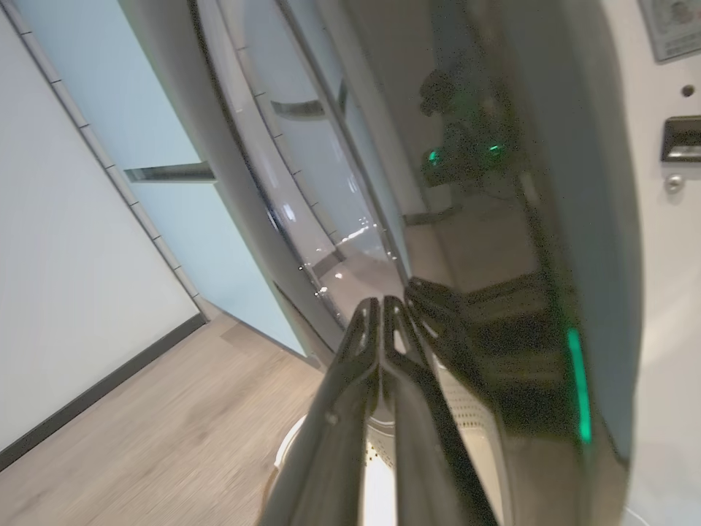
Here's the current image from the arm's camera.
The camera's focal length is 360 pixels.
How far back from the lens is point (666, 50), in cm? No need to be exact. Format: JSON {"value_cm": 12}
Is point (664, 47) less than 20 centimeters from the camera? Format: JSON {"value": true}
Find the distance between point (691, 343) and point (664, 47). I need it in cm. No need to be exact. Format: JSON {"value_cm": 15}
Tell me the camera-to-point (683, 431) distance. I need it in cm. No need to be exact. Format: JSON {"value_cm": 21}
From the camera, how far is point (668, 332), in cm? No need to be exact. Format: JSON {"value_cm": 18}
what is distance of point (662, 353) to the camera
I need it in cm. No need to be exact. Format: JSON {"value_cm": 19}
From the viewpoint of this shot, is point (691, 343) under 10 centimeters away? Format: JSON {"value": false}
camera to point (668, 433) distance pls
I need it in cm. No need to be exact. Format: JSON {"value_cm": 22}
